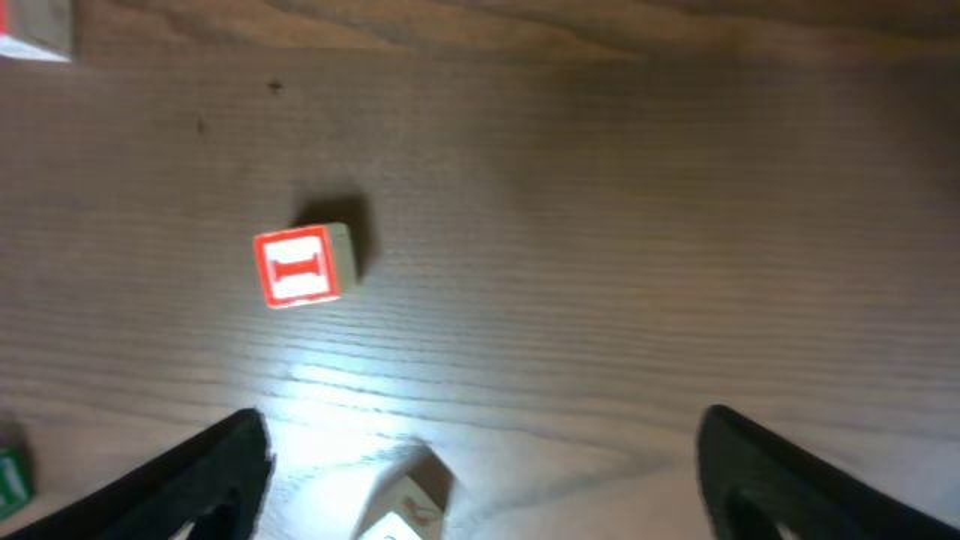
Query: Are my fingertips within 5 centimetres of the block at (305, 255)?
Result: no
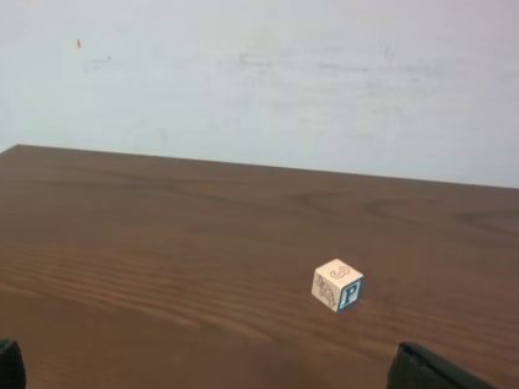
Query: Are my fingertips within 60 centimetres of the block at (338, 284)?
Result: yes
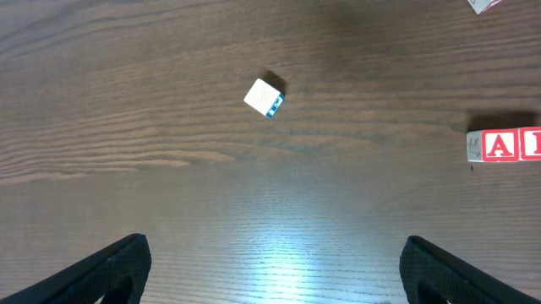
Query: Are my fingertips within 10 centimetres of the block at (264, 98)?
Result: no
